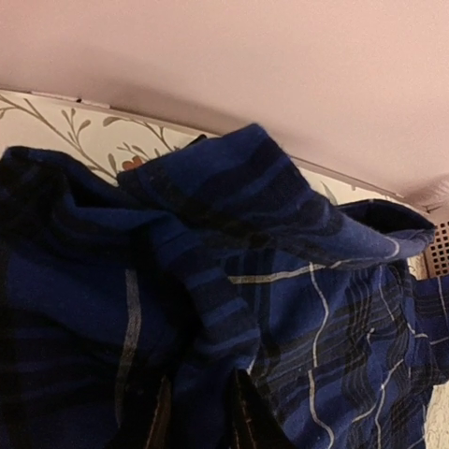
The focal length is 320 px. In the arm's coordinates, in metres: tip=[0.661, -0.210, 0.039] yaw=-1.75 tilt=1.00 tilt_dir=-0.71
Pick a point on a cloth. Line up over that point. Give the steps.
Cloth: pixel (199, 271)
Going straight down, the gripper lands at: (201, 381)
Error right in the image: about -0.012 m
Error up in the image: about 0.033 m
Image right, in the arm's axes = (cos(yaw), sin(yaw)) = (cos(-1.75), sin(-1.75)) = (-0.178, -0.984)
Image up, in the arm's axes = (-sin(yaw), cos(yaw)) = (0.984, -0.178)
Move = error right * image right + error up * image up = -0.012 * (-0.178, -0.984) + 0.033 * (0.984, -0.178) = (0.035, 0.006) m
Target = tip + move = (0.661, -0.210) + (0.035, 0.006) = (0.696, -0.204) m
Distance to move = sqrt(0.035^2 + 0.006^2) = 0.036 m
Lined up already (within 0.02 m)? 0.036 >= 0.02, so no
